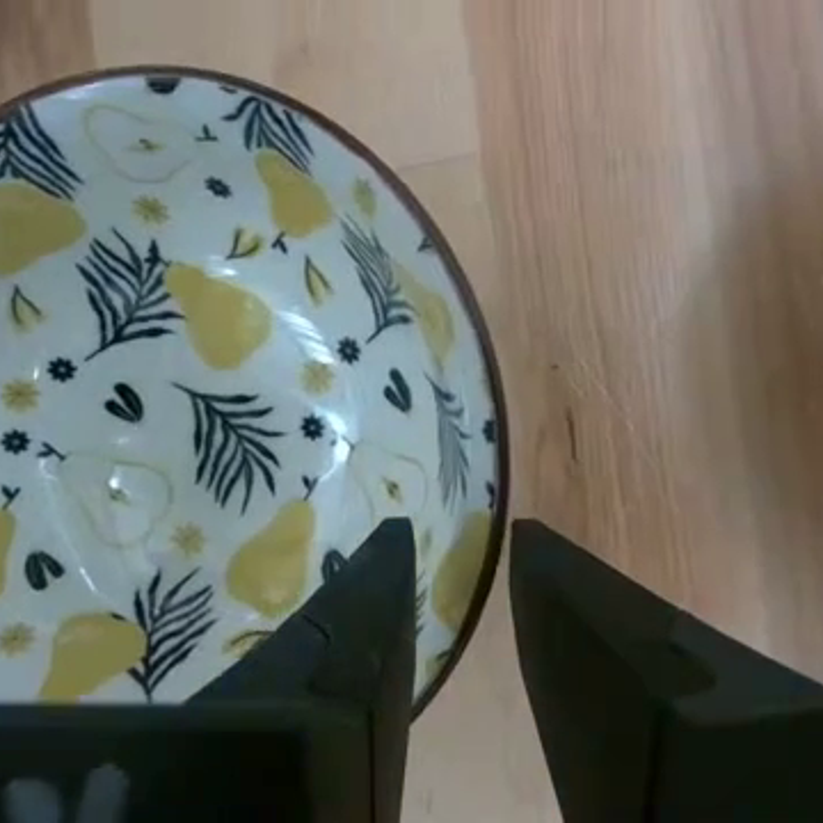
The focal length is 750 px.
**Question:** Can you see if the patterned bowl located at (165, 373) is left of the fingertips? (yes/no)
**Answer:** Yes

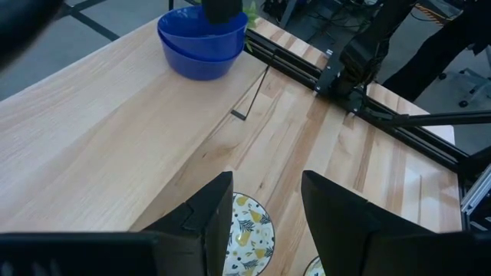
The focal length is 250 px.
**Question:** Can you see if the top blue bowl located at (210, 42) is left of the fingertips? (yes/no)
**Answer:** Yes

